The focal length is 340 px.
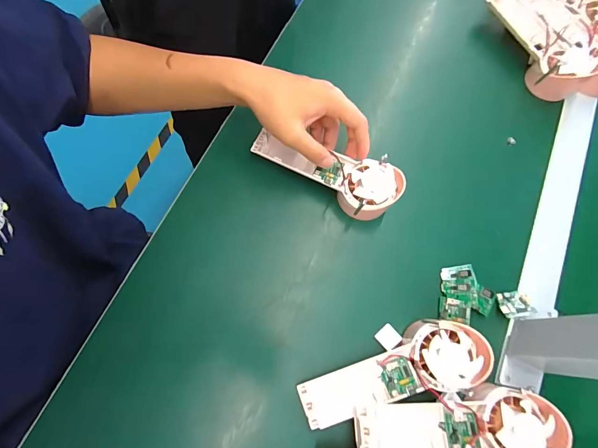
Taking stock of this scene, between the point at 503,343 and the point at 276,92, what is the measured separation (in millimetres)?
352

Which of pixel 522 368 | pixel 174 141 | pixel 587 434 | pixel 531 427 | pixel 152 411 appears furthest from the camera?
pixel 174 141

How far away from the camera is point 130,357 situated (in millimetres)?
449

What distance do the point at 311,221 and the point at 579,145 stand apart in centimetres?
38.5

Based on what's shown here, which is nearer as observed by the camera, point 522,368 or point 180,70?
point 180,70

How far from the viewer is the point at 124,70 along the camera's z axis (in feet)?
1.105

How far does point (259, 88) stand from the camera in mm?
335

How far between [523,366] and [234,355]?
34.6 cm

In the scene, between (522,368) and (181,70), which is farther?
(522,368)

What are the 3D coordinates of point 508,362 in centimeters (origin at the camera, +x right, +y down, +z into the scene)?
(21.7, 14.6, 37.8)

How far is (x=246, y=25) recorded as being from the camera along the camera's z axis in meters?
0.470

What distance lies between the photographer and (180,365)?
46.5cm

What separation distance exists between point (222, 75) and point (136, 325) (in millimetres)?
360

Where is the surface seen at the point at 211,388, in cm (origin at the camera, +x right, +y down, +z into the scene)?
(-12.4, 22.8, 45.7)

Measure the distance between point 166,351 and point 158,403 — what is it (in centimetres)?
6.6

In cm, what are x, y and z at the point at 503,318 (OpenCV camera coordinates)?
(21.6, 10.1, 38.4)

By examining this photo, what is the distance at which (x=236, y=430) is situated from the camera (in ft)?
1.405

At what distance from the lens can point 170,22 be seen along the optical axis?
390 mm

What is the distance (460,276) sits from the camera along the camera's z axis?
38.8 centimetres

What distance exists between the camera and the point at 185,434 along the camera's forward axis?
0.419 meters

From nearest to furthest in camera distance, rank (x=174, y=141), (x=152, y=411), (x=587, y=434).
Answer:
(x=152, y=411) < (x=587, y=434) < (x=174, y=141)

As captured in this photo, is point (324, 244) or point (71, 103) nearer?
point (71, 103)

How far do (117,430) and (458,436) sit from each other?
0.383 m
